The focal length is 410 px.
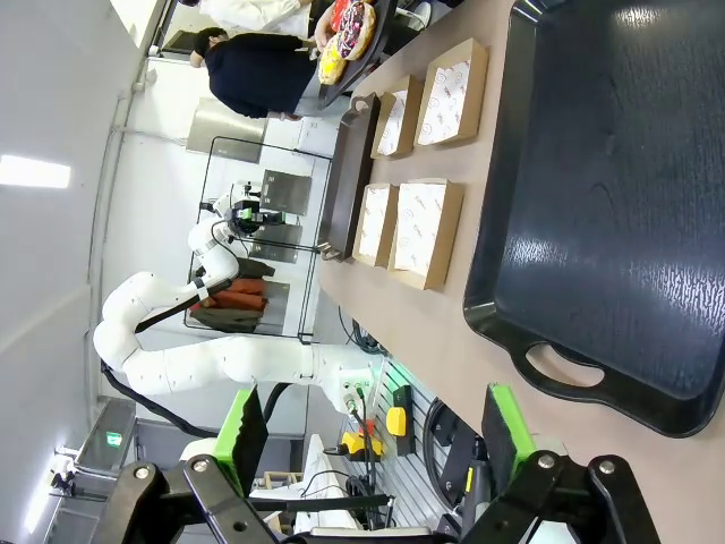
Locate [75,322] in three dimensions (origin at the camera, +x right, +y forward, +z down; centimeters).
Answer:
(-251.4, 296.1, 35.3)

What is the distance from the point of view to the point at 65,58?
72.84 inches

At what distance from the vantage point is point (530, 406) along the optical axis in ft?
1.127

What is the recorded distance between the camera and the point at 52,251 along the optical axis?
7.837 ft

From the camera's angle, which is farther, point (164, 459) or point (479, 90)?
point (164, 459)

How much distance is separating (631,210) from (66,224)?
339.7 cm

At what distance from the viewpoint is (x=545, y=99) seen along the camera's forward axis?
1.182ft

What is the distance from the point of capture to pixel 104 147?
2.995 m

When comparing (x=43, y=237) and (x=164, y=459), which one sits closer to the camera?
(x=43, y=237)

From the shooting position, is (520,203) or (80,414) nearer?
(520,203)

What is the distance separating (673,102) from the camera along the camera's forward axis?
0.719 feet

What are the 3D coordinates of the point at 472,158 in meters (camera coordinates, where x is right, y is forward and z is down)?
(0.138, 0.491, -0.156)

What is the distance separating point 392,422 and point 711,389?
722 millimetres

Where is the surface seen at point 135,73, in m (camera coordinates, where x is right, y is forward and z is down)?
(-2.218, 3.203, -2.030)

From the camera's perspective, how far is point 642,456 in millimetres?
223

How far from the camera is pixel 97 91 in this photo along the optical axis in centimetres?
252.8

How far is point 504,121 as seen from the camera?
39.5 centimetres

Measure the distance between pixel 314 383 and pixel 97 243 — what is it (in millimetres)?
3304

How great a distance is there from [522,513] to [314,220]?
4109 millimetres

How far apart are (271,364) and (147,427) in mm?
3818

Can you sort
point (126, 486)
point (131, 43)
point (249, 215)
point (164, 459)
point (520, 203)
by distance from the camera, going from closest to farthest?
point (126, 486), point (520, 203), point (249, 215), point (131, 43), point (164, 459)

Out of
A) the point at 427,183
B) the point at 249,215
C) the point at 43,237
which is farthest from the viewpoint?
the point at 43,237

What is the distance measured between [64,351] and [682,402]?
12.327ft
